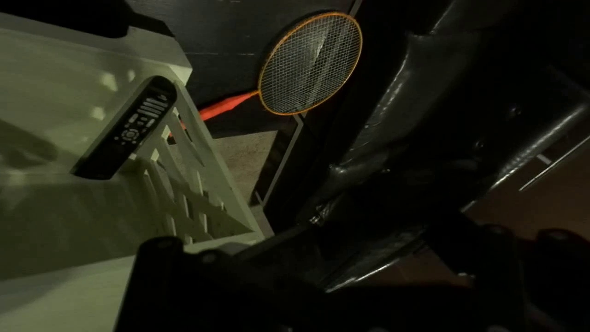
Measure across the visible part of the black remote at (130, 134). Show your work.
Actual size ~ 5.1 cm
Edge pixels: (116, 123), (140, 143)
Size in pixels = sqrt((140 - 116)**2 + (143 - 123)**2) = 31 px
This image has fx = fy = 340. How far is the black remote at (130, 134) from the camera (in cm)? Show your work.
Depth = focal length * actual size / size in pixels = 340 * 5.1 / 31 = 55.9 cm
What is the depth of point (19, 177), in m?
0.537
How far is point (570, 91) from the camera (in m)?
1.152
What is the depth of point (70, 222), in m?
0.556
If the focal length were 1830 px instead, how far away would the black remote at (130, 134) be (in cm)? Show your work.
Depth = focal length * actual size / size in pixels = 1830 * 5.1 / 31 = 301.1 cm
